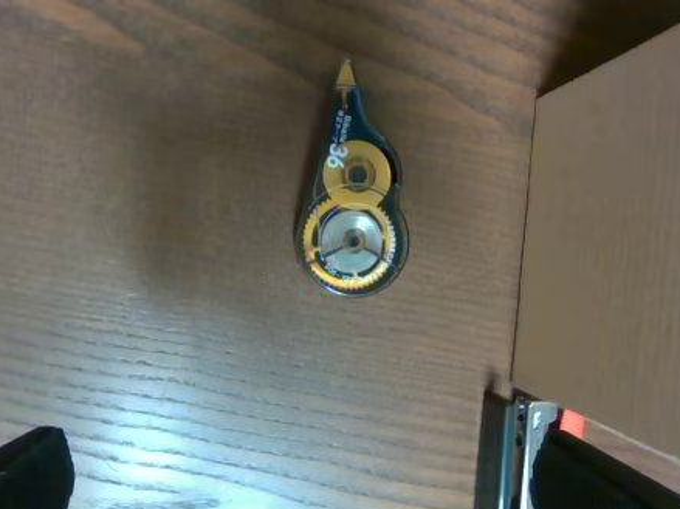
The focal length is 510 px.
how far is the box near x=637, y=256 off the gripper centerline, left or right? Right: 11.5 cm.
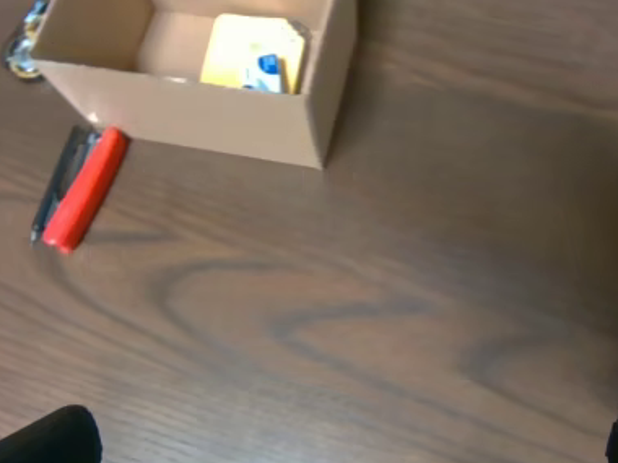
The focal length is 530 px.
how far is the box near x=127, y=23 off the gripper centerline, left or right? Left: 18.6 cm.
